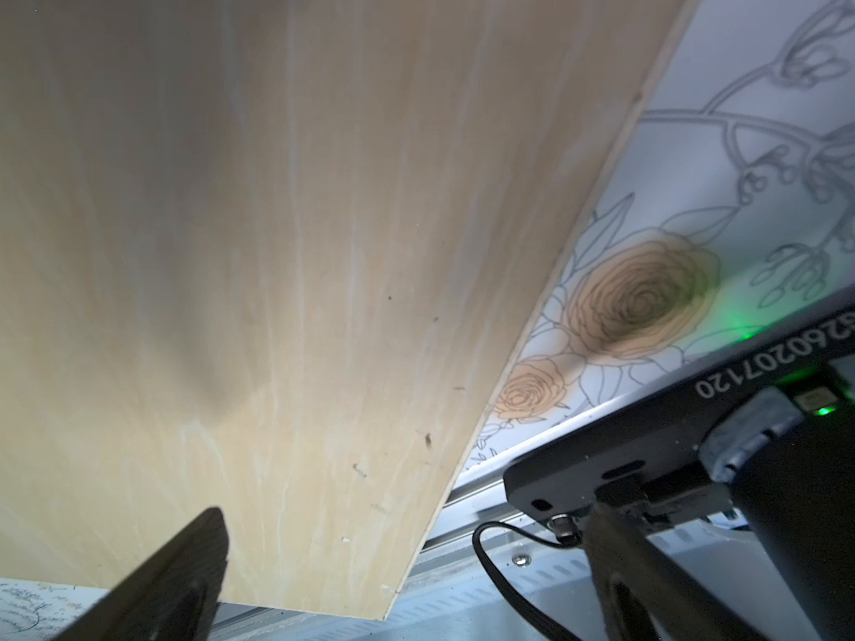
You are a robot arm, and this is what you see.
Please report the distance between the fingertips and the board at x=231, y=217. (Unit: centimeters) 8.3 centimeters
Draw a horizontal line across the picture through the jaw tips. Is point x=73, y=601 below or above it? below
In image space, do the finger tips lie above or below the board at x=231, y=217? below
